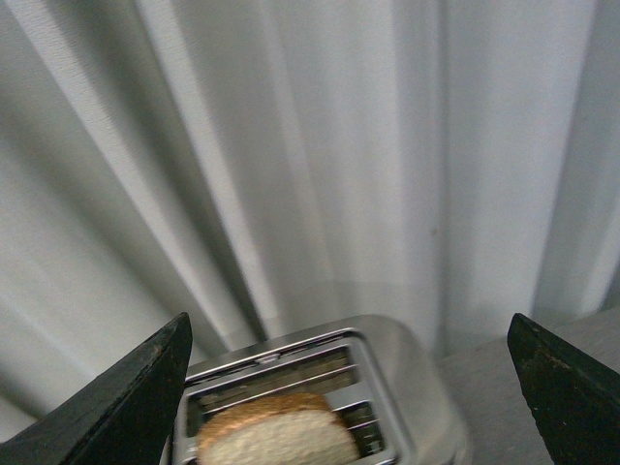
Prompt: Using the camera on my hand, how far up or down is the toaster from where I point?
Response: 7 inches down

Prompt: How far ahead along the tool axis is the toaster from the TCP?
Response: 5 inches

